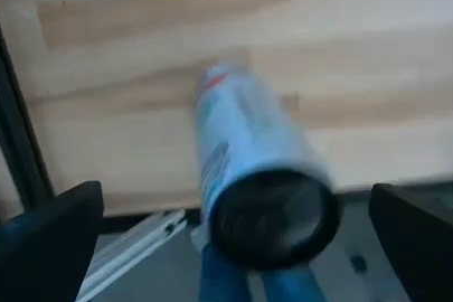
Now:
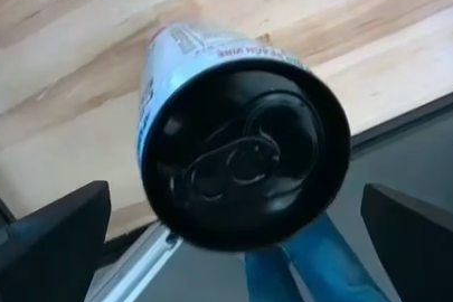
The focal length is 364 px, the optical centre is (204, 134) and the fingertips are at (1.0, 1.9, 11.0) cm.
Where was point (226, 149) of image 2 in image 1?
[261, 214]
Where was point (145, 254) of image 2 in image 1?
[146, 236]
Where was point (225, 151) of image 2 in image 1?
[260, 214]
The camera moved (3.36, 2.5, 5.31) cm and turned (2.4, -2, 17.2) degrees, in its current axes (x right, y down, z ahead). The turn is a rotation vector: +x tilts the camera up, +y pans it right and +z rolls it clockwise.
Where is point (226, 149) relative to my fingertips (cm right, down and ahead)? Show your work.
Match in image 1: (261, 214)
Lens distortion: small
Without the rotation = (261, 214) rotated by (-2.4, 2, -17.2) degrees = (298, 208)
Shift in x = 298 - 226 = 72 px
Pixels from centre = 298 - 204 = 94 px
Depth = (focal length * move right - pixels from centre * move ahead) / shift = (364 * 3.36 - 94 * 5.31) / 72 = (1223.04 - 499.14) / 72 = 723.9 / 72 = 10.1 cm
Right of the camera = (x - centre x) * depth / focal length = (226 - 204) * 10.1 / 364 = 0.6 cm
Down from the camera = (y - centre y) * depth / focal length = (149 - 134) * 10.1 / 364 = 0.4 cm
From the fingertips = (right, down, depth) - fingertips = (0.6, 0.4, 10.1) - (1.0, 1.9, 11.0) = (-0.4, -1.5, -0.9) cm
Between the fingers? maybe
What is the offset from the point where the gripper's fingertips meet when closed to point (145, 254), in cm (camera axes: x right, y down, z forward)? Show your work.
Match in image 1: (146, 236)
Lens distortion: small
Without the rotation = (146, 236) rotated by (-2.4, 2, -17.2) degrees = (193, 263)
Shift in x = 193 - 145 = 48 px
Pixels from centre = 193 - 204 = -11 px
Depth = (focal length * move right - pixels from centre * move ahead) / shift = (364 * 3.36 - (-11) * 5.31) / 48 = (1223.04 - (-58.41)) / 48 = 1281.45 / 48 = 26.7 cm
Right of the camera = (x - centre x) * depth / focal length = (145 - 204) * 26.7 / 364 = -4.3 cm
Down from the camera = (y - centre y) * depth / focal length = (254 - 134) * 26.7 / 364 = 8.8 cm
From the fingertips = (right, down, depth) - fingertips = (-4.3, 8.8, 26.7) - (1.0, 1.9, 11.0) = (-5.3, 6.9, 15.7) cm
Between the fingers? no
